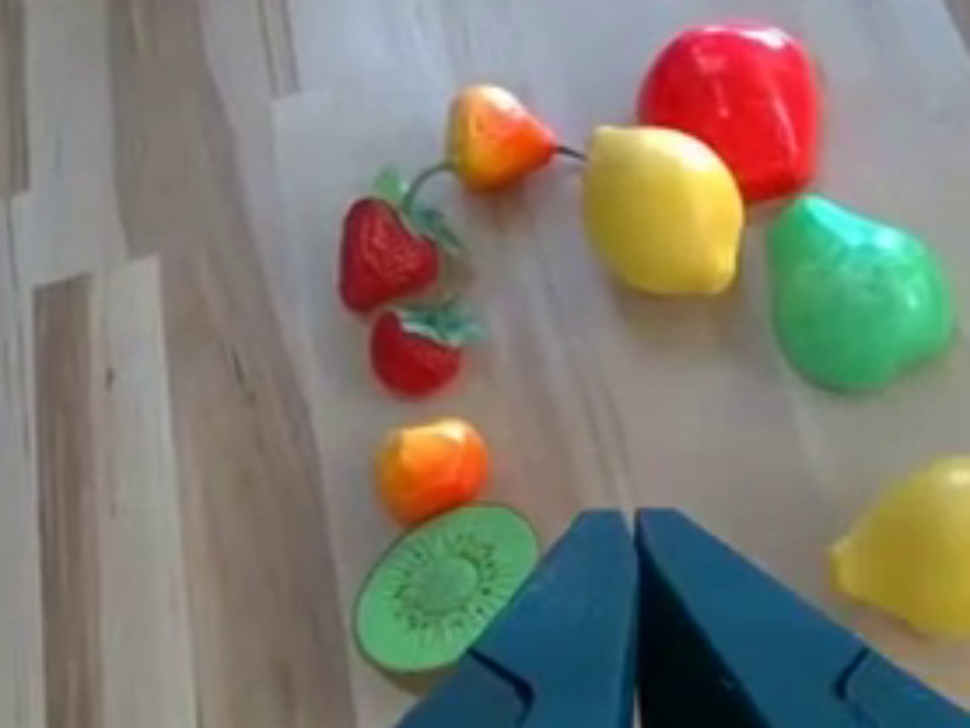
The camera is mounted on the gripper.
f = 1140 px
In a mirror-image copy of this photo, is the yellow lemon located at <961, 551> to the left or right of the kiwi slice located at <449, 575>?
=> left
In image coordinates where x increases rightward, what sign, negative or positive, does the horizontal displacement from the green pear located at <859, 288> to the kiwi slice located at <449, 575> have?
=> negative
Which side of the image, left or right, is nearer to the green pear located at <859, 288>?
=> right
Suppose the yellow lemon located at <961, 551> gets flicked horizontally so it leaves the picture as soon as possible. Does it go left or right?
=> right
